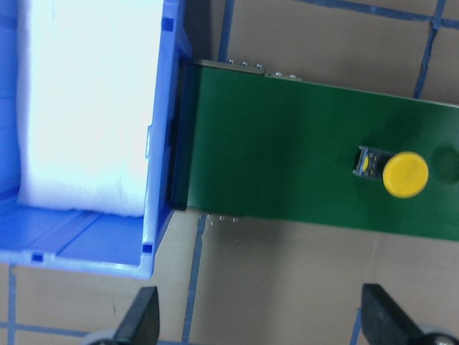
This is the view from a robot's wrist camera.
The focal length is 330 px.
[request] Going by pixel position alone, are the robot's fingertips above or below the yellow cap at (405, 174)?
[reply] In the frame, the robot's fingertips are below the yellow cap at (405, 174).
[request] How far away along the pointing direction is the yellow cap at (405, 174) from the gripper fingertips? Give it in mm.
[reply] About 152 millimeters, forward only.
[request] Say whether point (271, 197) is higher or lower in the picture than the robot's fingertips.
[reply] In the picture, point (271, 197) appears higher than the robot's fingertips.
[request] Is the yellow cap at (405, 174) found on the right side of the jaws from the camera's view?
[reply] Yes.
